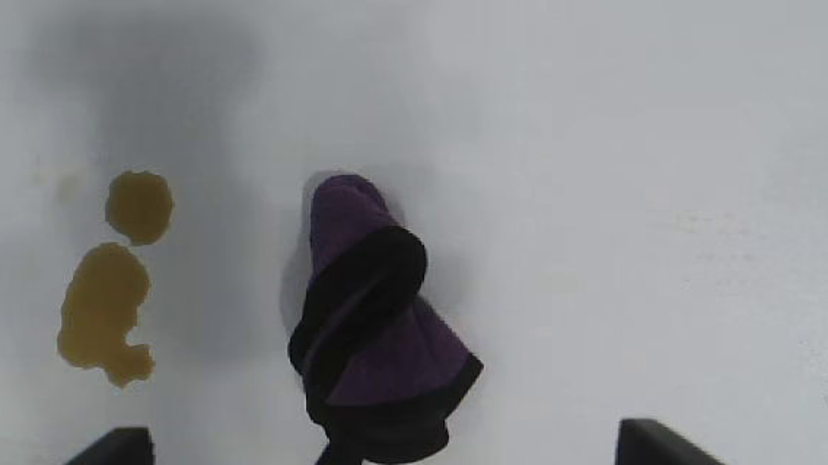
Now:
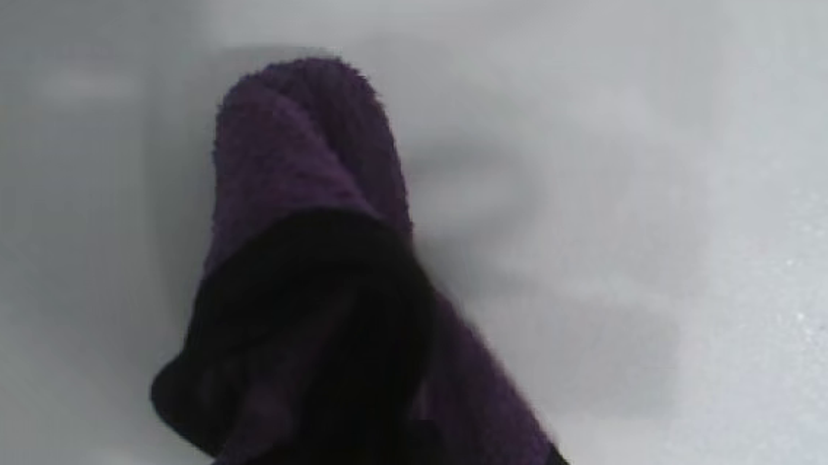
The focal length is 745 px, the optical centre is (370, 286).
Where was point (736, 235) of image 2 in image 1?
[550, 242]
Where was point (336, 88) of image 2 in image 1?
[347, 181]
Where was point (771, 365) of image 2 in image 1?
[578, 309]
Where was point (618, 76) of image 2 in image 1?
[484, 168]
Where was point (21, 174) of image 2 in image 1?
[193, 235]
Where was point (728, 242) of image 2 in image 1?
[547, 246]
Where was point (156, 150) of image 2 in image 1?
[260, 218]
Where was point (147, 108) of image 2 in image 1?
[256, 198]
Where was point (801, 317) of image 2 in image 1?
[589, 282]
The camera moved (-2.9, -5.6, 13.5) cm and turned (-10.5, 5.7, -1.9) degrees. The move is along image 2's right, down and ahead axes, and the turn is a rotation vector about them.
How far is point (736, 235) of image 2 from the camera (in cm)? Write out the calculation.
Match in image 1: (550, 242)
Lens distortion: small
Corrected for the turn = (550, 242) rotated by (10.5, -5.7, 1.9) degrees = (480, 109)
Parallax in x = 480 - 736 = -256 px
Pixels from centre = 480 - 370 = 110 px
Depth = (focal length × move right - pixels from centre × move ahead) / parallax = (745 × (-2.9) - 110 × 13.5) / (-256) = (-2160.5 - 1485) / (-256) = -3645.5 / (-256) = 14.2 cm
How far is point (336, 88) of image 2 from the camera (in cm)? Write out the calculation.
Match in image 1: (347, 181)
Lens distortion: small
Corrected for the turn = (347, 181) rotated by (10.5, -5.7, 1.9) degrees = (275, 33)
Parallax in x = 275 - 336 = -61 px
Pixels from centre = 275 - 370 = -95 px
Depth = (focal length × move right - pixels from centre × move ahead) / parallax = (745 × (-2.9) - (-95) × 13.5) / (-61) = (-2160.5 - (-1282.5)) / (-61) = -878 / (-61) = 14.4 cm
